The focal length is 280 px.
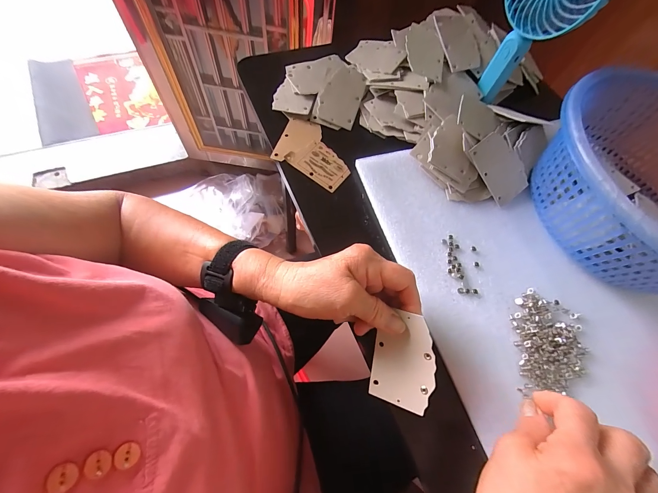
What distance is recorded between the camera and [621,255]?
271mm

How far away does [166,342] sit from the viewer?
0.674ft

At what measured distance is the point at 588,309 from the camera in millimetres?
312

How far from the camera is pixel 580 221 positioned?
29.3 cm

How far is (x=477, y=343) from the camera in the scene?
28.7 cm

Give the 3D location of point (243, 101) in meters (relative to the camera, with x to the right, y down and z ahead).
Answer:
(-0.261, -0.441, 0.863)

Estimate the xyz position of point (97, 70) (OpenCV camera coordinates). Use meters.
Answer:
(-1.053, -0.802, 1.287)

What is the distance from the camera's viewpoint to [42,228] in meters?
0.215

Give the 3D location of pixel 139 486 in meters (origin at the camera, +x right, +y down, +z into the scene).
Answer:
(-0.105, 0.133, 0.157)

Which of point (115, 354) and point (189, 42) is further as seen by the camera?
point (189, 42)

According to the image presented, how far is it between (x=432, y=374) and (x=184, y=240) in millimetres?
264

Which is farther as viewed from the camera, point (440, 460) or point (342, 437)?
point (342, 437)

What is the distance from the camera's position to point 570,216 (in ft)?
0.988

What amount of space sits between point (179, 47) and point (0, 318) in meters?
0.816

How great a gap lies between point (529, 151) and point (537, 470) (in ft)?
1.143

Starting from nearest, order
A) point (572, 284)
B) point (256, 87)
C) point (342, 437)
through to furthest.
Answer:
point (572, 284), point (342, 437), point (256, 87)

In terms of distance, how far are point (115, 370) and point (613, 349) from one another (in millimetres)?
450

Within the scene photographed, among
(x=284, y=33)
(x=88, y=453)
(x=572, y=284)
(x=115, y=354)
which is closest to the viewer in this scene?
(x=88, y=453)

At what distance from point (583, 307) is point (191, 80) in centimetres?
99.4

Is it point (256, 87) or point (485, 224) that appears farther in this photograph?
point (256, 87)

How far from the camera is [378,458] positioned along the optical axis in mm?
443

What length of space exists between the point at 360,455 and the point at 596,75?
59.0 cm

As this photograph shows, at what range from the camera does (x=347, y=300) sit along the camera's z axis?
0.225m
